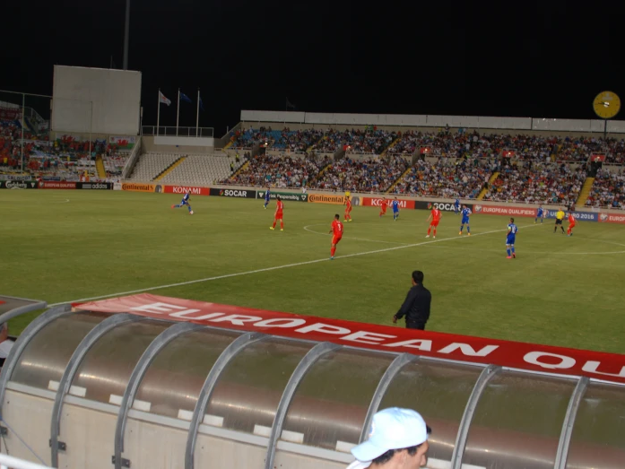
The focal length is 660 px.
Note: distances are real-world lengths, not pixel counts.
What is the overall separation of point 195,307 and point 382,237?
20.5 meters

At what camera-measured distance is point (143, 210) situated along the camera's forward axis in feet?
139

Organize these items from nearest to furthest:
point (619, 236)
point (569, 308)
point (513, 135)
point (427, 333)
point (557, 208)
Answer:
point (427, 333), point (569, 308), point (619, 236), point (557, 208), point (513, 135)

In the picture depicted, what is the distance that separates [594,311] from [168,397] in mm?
13926

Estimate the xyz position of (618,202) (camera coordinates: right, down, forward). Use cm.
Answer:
(2759, -291, 5980)

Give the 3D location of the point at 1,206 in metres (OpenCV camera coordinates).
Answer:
(-18.84, -1.68, 39.34)

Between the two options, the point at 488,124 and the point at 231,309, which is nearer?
the point at 231,309

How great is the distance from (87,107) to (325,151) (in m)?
27.9

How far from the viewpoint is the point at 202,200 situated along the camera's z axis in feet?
190

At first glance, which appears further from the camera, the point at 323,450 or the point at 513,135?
the point at 513,135

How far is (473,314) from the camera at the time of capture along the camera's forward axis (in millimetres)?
15535

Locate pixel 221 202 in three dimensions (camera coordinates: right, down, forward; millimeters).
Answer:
(-7815, -2784, 56445)

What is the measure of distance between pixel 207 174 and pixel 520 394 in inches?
2884

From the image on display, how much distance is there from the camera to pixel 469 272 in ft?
73.1

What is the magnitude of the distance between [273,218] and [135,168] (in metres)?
41.9

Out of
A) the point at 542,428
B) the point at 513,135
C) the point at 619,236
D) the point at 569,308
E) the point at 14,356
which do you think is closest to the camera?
the point at 542,428

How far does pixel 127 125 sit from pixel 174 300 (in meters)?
68.7

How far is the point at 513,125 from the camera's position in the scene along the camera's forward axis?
76.2 m

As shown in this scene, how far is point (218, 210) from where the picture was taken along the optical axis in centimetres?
4603

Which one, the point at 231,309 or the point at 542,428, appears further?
the point at 231,309

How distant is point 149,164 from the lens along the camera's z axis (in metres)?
78.2

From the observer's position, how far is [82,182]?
66159 mm

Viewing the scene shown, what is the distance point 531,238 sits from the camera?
1409 inches
